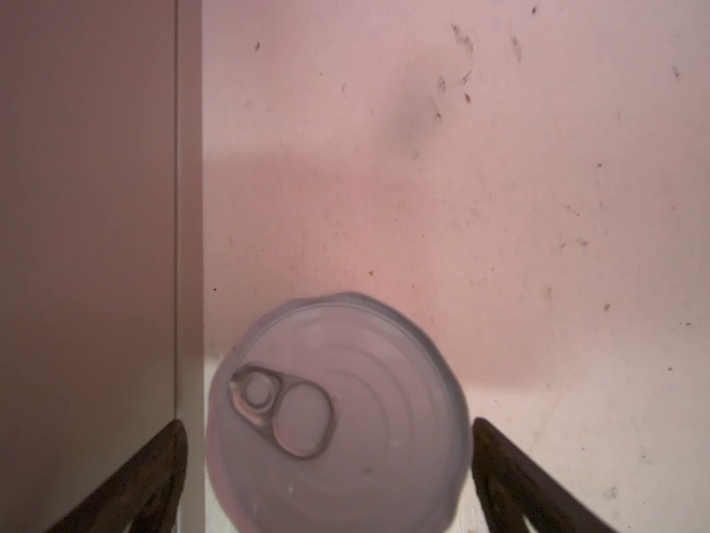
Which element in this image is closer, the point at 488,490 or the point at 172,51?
the point at 488,490

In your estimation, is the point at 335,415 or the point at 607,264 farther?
the point at 607,264

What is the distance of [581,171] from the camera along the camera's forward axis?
0.157m

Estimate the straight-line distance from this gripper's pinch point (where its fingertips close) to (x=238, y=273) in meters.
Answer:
0.087

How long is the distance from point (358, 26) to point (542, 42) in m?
0.093

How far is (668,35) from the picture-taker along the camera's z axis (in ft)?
0.535

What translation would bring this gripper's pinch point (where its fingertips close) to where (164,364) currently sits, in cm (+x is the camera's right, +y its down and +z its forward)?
(-7.0, -1.1, 2.6)

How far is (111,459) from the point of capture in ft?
0.300

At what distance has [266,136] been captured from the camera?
0.155 m

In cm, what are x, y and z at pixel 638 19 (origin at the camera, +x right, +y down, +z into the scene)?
(13.8, -11.4, 16.4)

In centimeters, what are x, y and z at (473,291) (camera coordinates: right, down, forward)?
(5.5, 1.1, 15.1)

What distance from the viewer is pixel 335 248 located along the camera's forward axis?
0.151 m

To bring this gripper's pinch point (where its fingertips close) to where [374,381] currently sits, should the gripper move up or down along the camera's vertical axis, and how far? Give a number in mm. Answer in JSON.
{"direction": "up", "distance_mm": 19}

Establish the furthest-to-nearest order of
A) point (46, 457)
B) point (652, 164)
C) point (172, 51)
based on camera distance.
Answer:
point (652, 164) → point (172, 51) → point (46, 457)

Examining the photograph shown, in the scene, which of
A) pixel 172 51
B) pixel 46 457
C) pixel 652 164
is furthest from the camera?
pixel 652 164

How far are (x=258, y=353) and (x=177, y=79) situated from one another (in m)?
0.135

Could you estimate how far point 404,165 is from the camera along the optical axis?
0.155 meters

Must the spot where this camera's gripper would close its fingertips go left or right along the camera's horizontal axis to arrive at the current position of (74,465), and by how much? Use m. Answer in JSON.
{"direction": "left", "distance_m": 0.070}

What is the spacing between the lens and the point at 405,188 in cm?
15.4

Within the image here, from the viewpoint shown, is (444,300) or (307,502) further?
(444,300)

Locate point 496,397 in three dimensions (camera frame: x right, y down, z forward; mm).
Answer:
(64, 57, 147)

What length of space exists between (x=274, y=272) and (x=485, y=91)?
5.41 inches

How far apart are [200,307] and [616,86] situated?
0.229 m

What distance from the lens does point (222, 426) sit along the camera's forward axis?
8.5 centimetres

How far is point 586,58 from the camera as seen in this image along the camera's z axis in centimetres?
16.2

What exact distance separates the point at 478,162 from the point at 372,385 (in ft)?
0.393

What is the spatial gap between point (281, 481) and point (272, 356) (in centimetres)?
3.3
